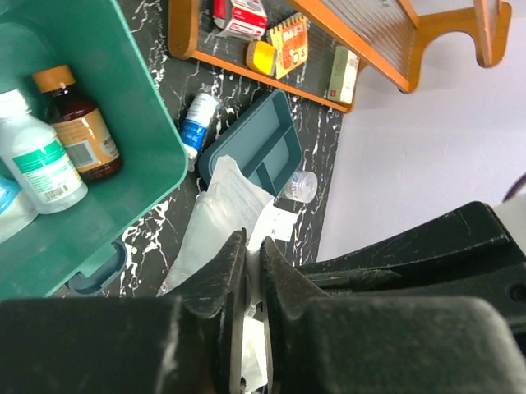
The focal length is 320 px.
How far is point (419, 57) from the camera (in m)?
0.641
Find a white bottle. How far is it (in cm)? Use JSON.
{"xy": [34, 155], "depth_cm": 25.1}
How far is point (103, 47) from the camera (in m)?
0.239
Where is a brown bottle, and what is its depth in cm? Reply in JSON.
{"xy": [77, 121], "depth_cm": 27.3}
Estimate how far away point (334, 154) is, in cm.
79.4
